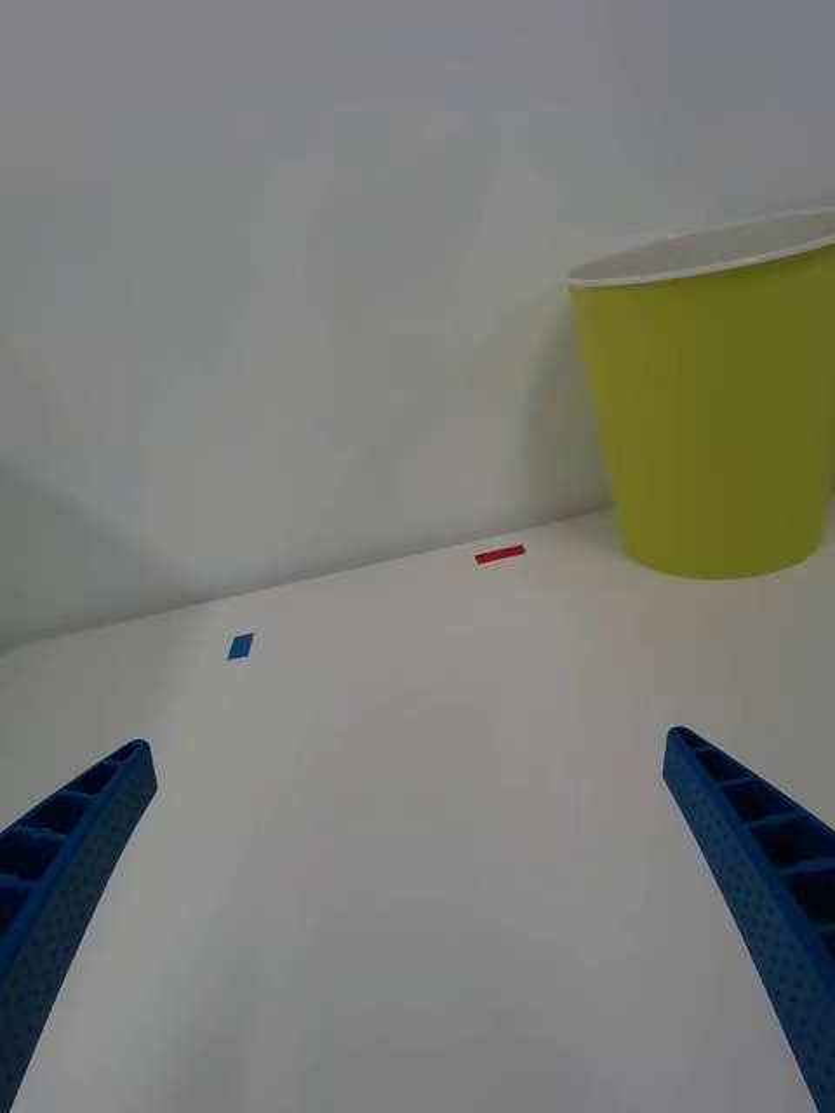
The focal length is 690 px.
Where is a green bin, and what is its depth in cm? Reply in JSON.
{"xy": [721, 419], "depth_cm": 45.4}
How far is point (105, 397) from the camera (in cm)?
60.0
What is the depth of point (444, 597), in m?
0.60
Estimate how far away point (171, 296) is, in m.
0.56
